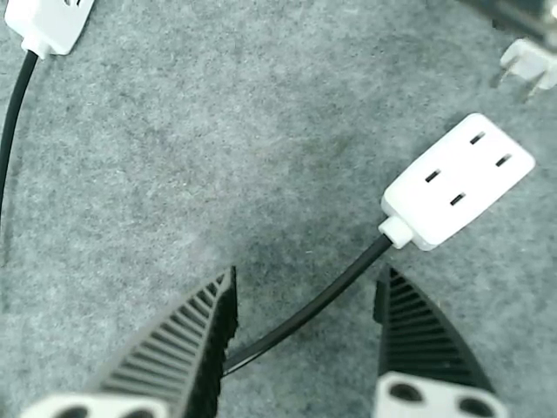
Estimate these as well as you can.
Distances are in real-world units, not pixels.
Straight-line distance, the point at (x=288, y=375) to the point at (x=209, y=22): 17.8 centimetres.
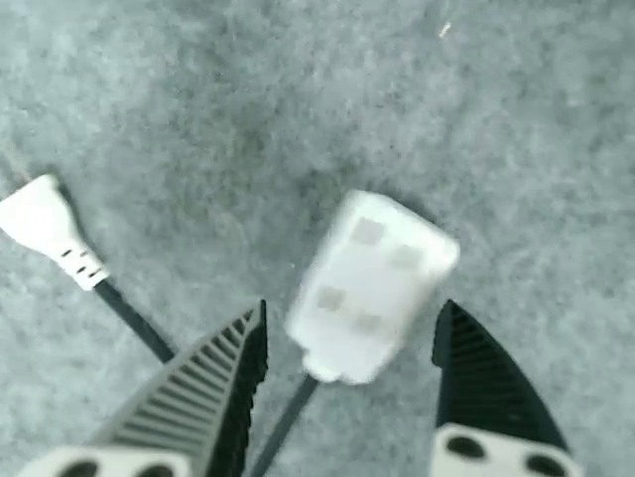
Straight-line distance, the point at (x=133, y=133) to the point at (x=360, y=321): 9.6 centimetres.
